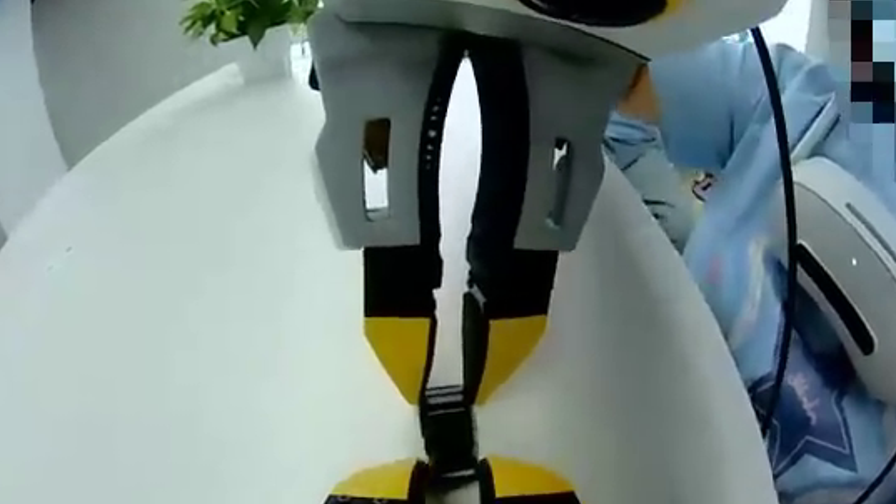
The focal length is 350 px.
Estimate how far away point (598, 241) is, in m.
0.216
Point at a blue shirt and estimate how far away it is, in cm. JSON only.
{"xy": [719, 114], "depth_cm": 18.9}
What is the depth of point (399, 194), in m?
0.090
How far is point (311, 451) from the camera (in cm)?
12.6
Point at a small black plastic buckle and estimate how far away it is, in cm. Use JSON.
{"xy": [449, 428], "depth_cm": 13.0}
